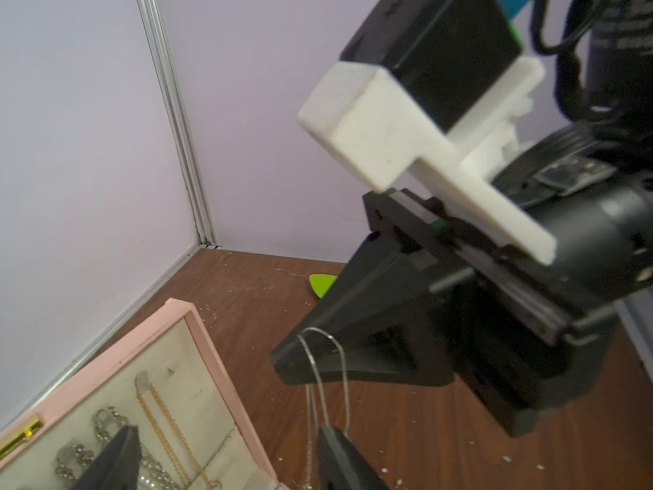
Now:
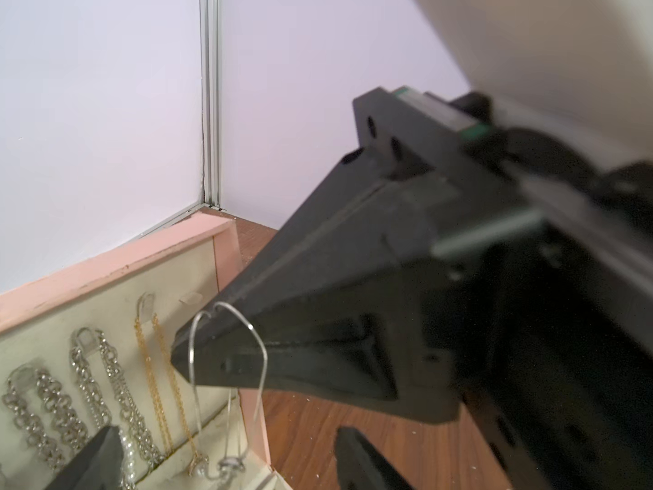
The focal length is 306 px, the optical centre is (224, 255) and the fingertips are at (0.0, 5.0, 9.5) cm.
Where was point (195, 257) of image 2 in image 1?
[174, 334]
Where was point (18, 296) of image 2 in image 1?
[52, 401]
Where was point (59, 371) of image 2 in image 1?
[89, 443]
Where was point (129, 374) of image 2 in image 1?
[145, 431]
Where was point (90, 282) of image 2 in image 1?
[100, 378]
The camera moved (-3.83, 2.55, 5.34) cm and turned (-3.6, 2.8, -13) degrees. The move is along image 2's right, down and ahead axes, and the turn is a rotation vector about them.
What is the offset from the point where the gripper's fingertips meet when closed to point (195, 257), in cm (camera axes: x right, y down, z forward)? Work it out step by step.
Match in image 1: (174, 334)
Lens distortion: small
With the camera's turn undone = (174, 334) rotated by (3.6, -2.8, 13) degrees = (145, 300)
Parallax in x = 145 - 195 = -50 px
Pixels from centre = 145 - 224 = -79 px
Depth = (focal length × move right - pixels from centre × move ahead) / parallax = (306 × (-3.83) - (-79) × 5.34) / (-50) = (-1171.98 - (-421.86)) / (-50) = -750.12 / (-50) = 15.0 cm
Right of the camera = (x - centre x) × depth / focal length = (195 - 224) × 15.0 / 306 = -1.4 cm
Down from the camera = (y - centre y) × depth / focal length = (257 - 255) × 15.0 / 306 = 0.1 cm
From the fingertips = (right, down, depth) - fingertips = (-1.4, 0.1, 15.0) - (0.0, 5.0, 9.5) = (-1.4, -4.9, 5.5) cm
Would closing now pinch that exact spot? no
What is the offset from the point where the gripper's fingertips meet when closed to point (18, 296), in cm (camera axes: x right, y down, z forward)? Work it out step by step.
Match in image 1: (52, 401)
Lens distortion: small, but non-square pixels can throw off triangulation
Depth ≈ 11.3 cm
Right of the camera = (x - centre x) × depth / focal length = (18 - 224) × 11.3 / 306 = -7.6 cm
Down from the camera = (y - centre y) × depth / focal length = (296 - 255) × 11.3 / 306 = 1.5 cm
From the fingertips = (right, down, depth) - fingertips = (-7.6, 1.5, 11.3) - (0.0, 5.0, 9.5) = (-7.6, -3.5, 1.8) cm
Would closing now pinch that exact spot? no
